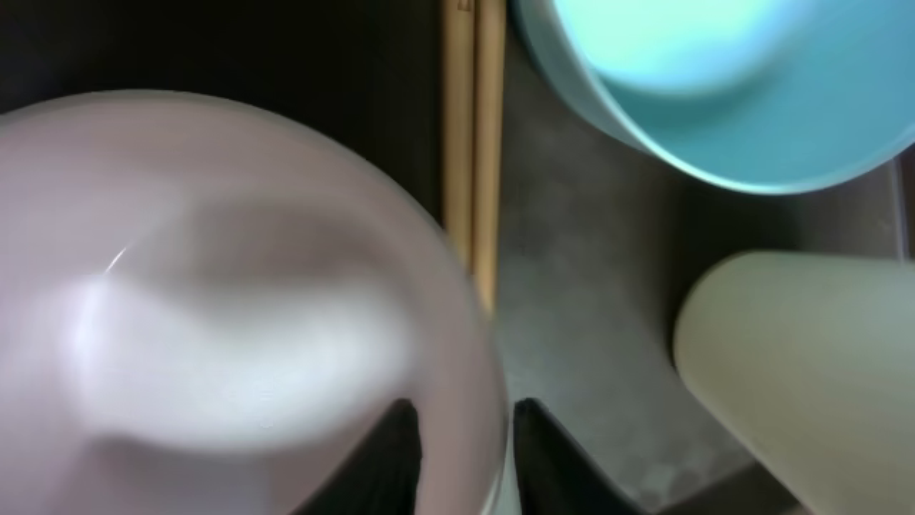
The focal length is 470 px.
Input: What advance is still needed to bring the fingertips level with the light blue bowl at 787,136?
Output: 5.0 cm ahead.
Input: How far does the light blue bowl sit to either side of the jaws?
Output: 8.5 cm to the right.
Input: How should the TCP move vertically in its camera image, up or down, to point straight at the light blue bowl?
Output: That's a move up.
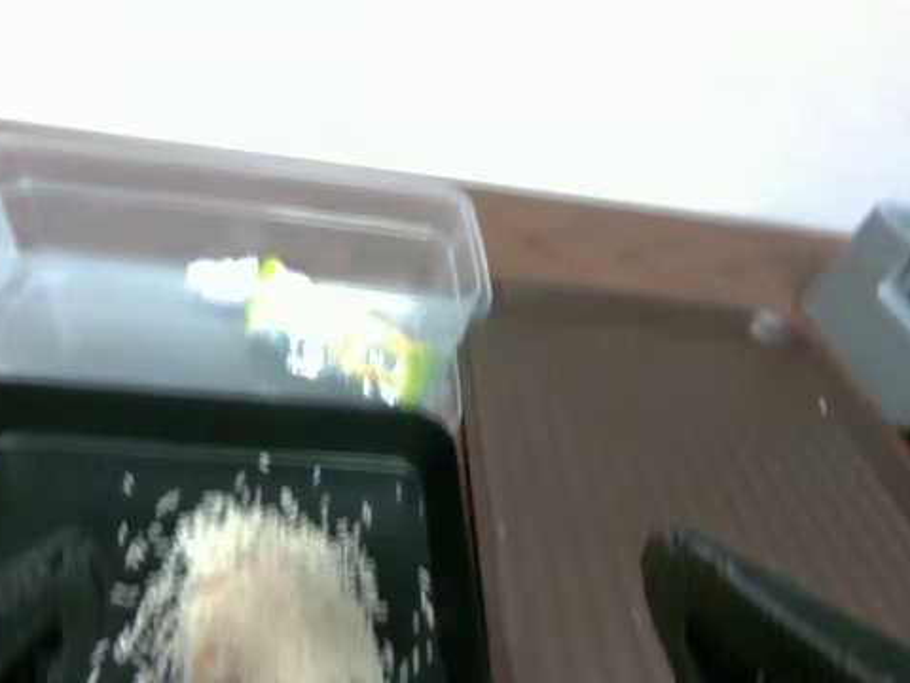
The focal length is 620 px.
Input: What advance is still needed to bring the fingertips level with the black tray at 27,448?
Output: 21.1 cm ahead.
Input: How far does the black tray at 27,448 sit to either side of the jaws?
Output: 19.2 cm to the left.
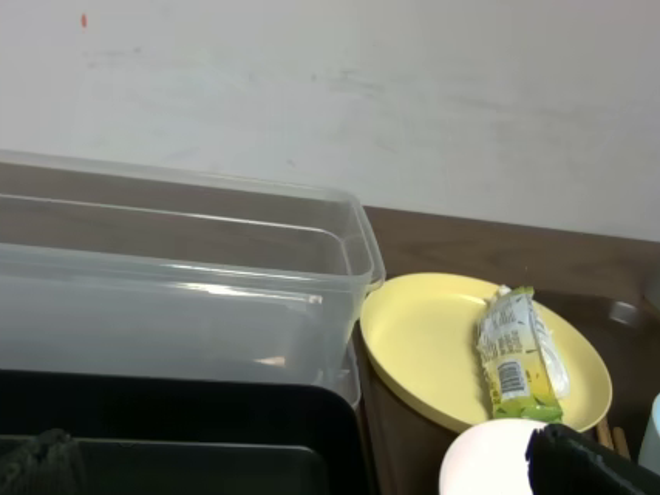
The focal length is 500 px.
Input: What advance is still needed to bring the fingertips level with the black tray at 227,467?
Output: 13.2 cm ahead.
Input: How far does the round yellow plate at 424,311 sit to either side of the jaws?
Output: 10.5 cm to the right.
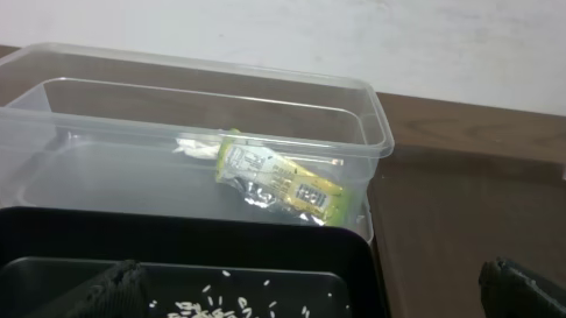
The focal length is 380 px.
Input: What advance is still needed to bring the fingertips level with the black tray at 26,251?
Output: 13.8 cm ahead.
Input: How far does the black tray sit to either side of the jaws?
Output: 20.6 cm to the left.
